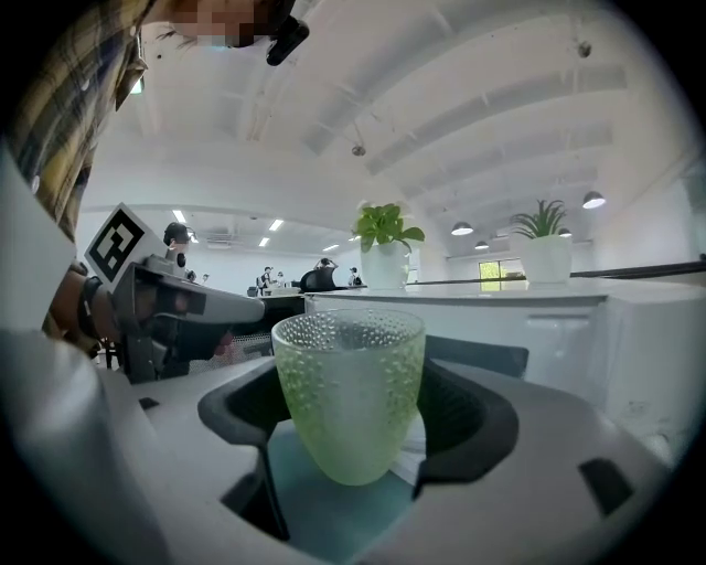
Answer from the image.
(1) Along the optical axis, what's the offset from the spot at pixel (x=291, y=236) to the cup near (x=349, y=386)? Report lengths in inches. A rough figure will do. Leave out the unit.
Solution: -204
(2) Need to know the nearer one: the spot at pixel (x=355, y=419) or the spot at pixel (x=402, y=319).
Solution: spot at pixel (x=355, y=419)
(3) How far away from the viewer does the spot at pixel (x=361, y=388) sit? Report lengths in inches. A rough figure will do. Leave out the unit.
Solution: 3
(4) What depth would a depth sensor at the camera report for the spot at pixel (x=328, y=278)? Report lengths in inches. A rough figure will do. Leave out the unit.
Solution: 42
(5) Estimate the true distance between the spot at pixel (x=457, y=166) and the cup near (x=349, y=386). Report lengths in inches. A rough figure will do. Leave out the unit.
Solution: 172
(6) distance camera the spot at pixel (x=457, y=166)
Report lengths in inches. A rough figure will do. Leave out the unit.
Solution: 112
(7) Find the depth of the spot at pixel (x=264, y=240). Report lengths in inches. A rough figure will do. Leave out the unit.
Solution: 208
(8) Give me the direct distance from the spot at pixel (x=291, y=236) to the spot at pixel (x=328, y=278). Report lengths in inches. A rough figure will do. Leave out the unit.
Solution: 189
